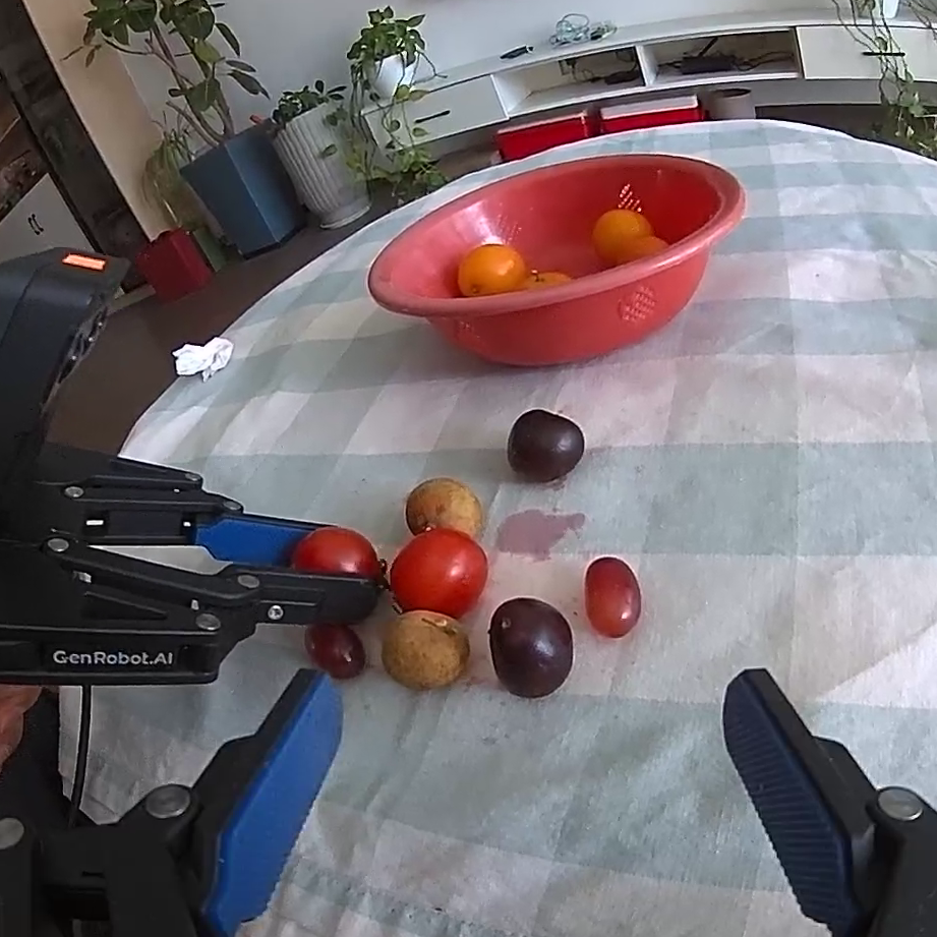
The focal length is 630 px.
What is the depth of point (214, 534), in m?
0.213
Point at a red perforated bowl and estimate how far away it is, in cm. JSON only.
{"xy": [545, 209], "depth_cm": 36.6}
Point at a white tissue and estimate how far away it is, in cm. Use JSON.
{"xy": [212, 356], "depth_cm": 42.8}
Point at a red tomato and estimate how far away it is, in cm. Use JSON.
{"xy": [437, 572], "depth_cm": 20.5}
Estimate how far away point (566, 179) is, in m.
0.357
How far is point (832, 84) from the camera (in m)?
1.648
